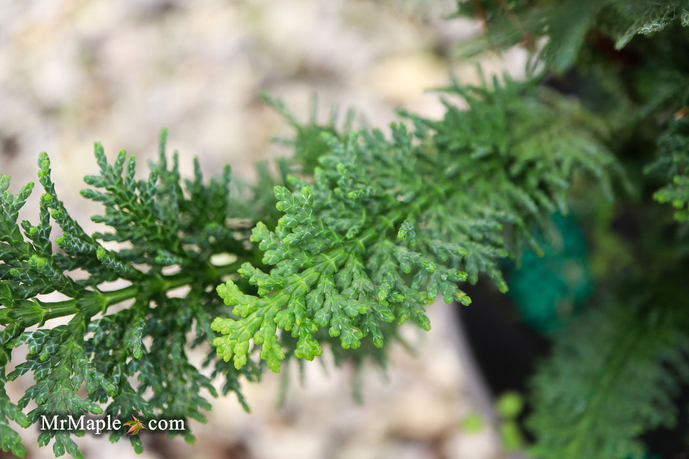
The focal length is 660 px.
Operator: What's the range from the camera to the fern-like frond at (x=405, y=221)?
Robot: 5.9 inches.
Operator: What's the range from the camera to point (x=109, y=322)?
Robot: 5.9 inches.
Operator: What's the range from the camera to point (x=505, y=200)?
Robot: 6.6 inches.
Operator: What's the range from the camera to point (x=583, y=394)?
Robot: 7.9 inches.
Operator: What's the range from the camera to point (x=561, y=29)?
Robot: 6.1 inches.
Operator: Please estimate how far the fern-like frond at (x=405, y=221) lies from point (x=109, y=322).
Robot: 2.8 inches.
